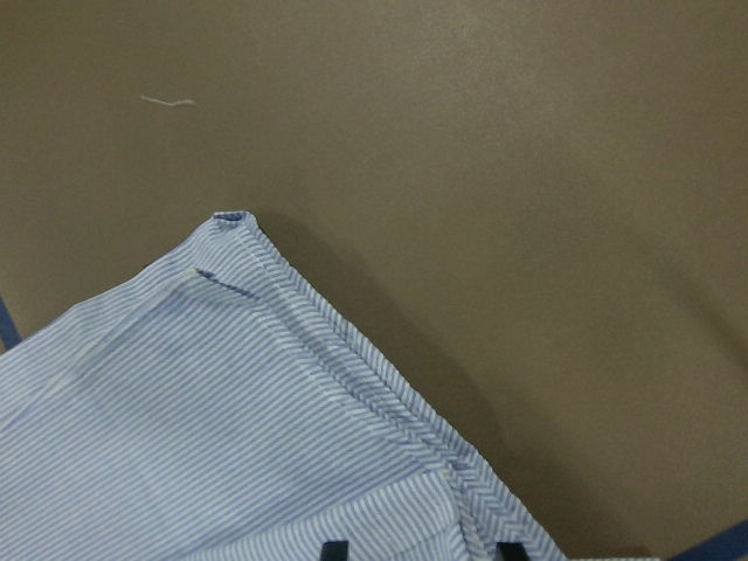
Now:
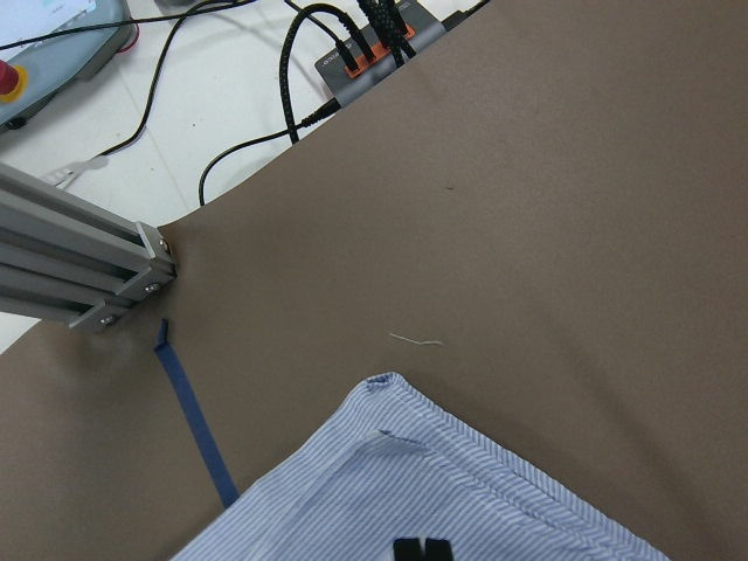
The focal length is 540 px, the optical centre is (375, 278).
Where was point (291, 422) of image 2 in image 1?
[45, 202]
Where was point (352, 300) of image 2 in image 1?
[105, 64]
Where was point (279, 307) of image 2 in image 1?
[31, 79]
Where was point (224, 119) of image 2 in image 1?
out of view
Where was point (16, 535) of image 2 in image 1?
out of view
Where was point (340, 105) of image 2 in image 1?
out of view
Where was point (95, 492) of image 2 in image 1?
out of view
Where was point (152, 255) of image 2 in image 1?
out of view
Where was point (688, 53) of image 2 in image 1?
out of view
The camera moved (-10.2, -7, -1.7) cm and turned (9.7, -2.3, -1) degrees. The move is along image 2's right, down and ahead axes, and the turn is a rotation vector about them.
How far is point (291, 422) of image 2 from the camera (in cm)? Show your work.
Match in image 1: (45, 202)
Lens distortion: small
Without the rotation = (45, 202) rotated by (-9.7, 2.3, 1) degrees = (78, 289)
Parallax in x = 78 − 291 = -213 px
Pixels from centre = 78 − 375 = -297 px
Depth = (focal length × move right − pixels from centre × move ahead) ÷ parallax = (540 × (-10.2) − (-297) × (-1.7)) ÷ (-213) = (-5508 − 504.9) ÷ (-213) = -6012.9 ÷ (-213) = 28.2 cm
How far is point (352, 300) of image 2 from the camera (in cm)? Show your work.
Match in image 1: (105, 64)
Lens distortion: small
Without the rotation = (105, 64) rotated by (-9.7, 2.3, 1) degrees = (147, 163)
Parallax in x = 147 − 352 = -205 px
Pixels from centre = 147 − 375 = -228 px
Depth = (focal length × move right − pixels from centre × move ahead) ÷ parallax = (540 × (-10.2) − (-228) × (-1.7)) ÷ (-205) = (-5508 − 387.6) ÷ (-205) = -5895.6 ÷ (-205) = 28.8 cm
